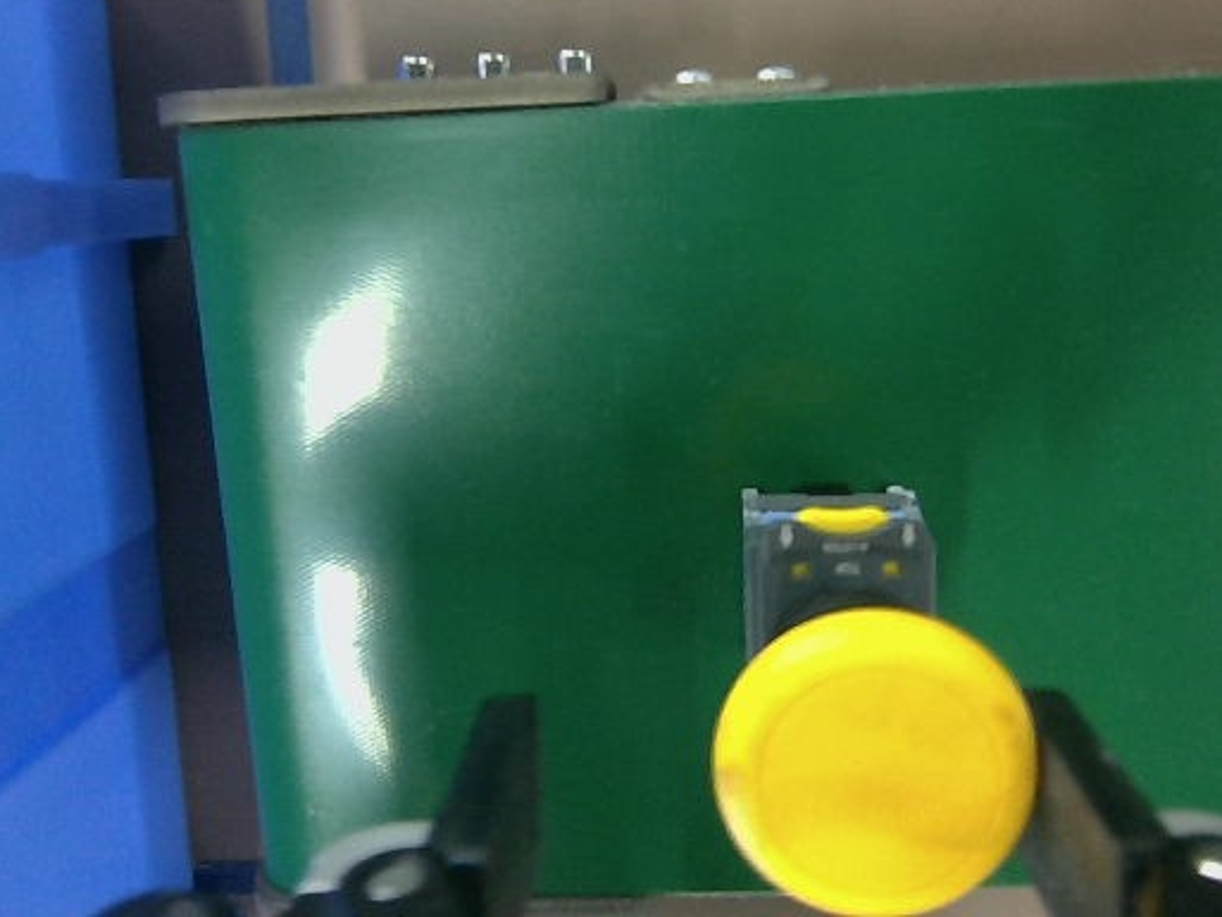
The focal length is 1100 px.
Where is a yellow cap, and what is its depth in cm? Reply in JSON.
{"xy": [875, 739], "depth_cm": 13.4}
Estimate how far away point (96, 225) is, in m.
0.238
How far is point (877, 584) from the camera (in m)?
0.159
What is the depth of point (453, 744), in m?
0.208
